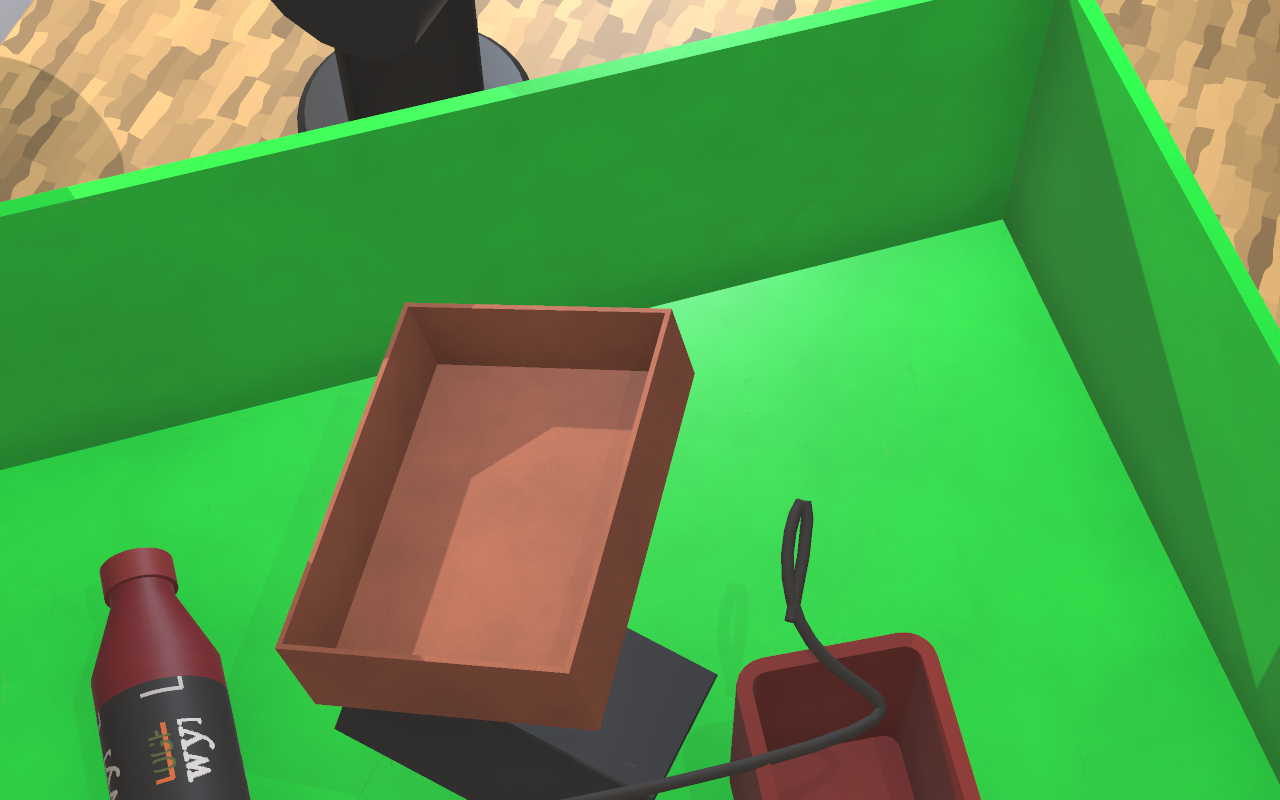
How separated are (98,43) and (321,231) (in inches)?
10.90

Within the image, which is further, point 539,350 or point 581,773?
point 539,350

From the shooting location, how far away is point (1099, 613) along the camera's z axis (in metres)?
0.872

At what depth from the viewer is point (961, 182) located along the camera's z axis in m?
0.946

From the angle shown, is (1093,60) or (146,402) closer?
(1093,60)

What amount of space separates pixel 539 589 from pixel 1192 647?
0.952ft

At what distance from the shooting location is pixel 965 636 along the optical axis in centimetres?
86.7

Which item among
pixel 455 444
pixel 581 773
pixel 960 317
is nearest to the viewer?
pixel 581 773

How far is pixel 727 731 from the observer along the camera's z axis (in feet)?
2.772

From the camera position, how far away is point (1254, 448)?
776 millimetres

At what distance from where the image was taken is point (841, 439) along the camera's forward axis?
0.918m

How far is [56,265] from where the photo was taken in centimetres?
81.0

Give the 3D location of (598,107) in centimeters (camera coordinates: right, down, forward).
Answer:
(-1.7, -11.7, 82.7)

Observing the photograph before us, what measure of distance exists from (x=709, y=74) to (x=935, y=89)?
111 millimetres

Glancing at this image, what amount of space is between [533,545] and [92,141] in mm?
382

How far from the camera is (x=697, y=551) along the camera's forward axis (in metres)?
0.889

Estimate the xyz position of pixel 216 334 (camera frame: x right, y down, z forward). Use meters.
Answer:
(-0.179, -0.028, 0.877)
